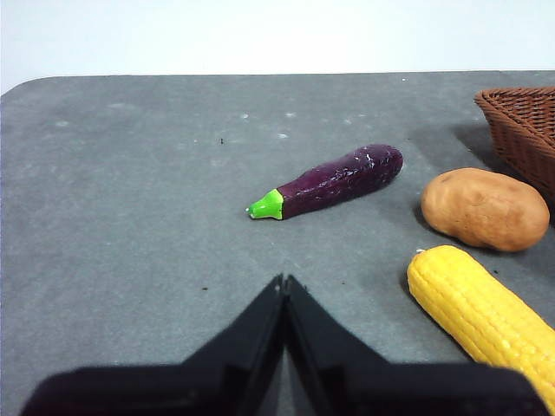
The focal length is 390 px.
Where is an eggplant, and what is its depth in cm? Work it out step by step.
Position in the image: (334, 180)
Endpoints: (317, 167), (333, 205)
Span in the image = √((333 - 317)² + (205 - 167)²) = 41 px
True span ≈ 3.9 cm
Depth = focal length · true span / span in the image = 390 · 3.9 / 41 = 37.1 cm
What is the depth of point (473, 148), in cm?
48.1
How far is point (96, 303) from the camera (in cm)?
27.0
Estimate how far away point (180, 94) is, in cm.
62.5
